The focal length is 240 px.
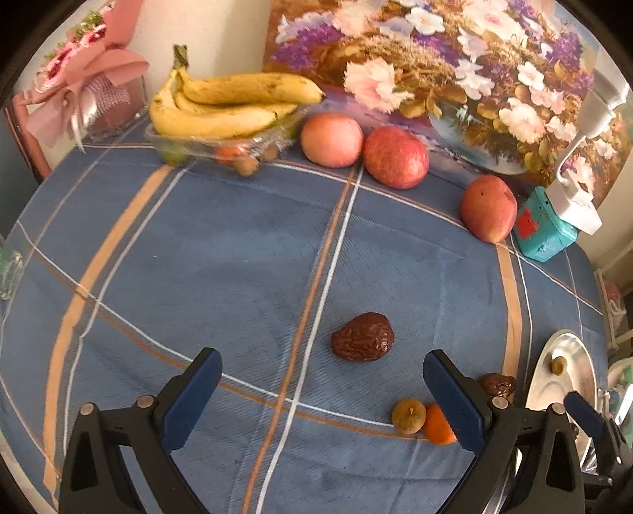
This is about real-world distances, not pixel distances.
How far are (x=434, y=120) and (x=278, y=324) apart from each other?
0.296 m

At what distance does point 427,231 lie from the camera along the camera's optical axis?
23.4 cm

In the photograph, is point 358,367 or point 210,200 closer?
point 358,367

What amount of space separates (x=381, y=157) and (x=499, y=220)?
0.150 m

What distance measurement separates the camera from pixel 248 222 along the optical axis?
21.2cm

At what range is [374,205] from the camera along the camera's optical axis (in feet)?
0.785

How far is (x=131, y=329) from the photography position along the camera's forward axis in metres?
0.153

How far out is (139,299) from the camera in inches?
6.51

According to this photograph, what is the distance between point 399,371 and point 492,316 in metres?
0.120

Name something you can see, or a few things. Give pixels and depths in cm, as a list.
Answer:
- tangerine [438, 425]: 13.3 cm
- small tan longan [408, 416]: 13.9 cm
- wrinkled dried date [363, 337]: 15.6 cm
- blue plaid tablecloth [237, 257]: 19.5 cm

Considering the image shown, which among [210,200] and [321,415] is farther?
[210,200]

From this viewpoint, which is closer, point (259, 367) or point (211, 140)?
point (259, 367)

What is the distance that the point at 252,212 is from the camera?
218 millimetres

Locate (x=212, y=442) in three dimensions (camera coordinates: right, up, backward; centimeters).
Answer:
(-7.6, -11.6, -12.9)

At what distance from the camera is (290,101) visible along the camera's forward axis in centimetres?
20.0

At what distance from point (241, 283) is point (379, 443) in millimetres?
163

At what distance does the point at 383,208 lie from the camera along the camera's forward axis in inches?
9.41

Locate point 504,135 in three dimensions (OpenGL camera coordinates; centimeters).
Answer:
(24.2, 18.7, -20.8)
